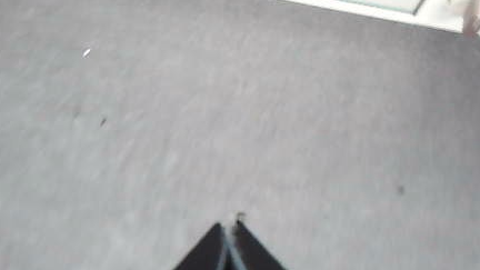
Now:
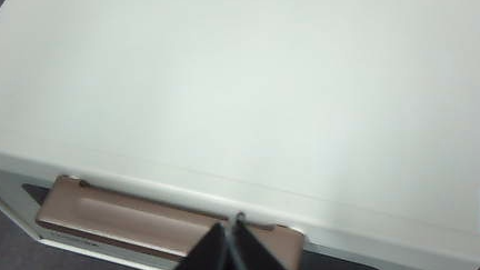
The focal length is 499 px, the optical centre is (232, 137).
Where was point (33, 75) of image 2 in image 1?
out of view
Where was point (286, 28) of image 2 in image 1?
out of view
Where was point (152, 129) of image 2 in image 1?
out of view
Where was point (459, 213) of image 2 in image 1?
out of view
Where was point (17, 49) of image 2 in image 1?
out of view
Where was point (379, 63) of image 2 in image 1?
out of view
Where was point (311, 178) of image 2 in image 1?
out of view
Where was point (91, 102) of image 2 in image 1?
out of view
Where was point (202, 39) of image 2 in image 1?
out of view
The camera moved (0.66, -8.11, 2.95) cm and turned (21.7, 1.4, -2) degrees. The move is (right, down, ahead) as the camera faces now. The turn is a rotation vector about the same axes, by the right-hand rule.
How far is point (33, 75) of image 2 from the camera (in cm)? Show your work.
Same point in image 1: out of view, so can't triangulate
Estimated depth: about 28.0 cm
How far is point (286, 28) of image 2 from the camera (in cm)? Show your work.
Same point in image 1: out of view, so can't triangulate
Estimated depth: about 28.8 cm
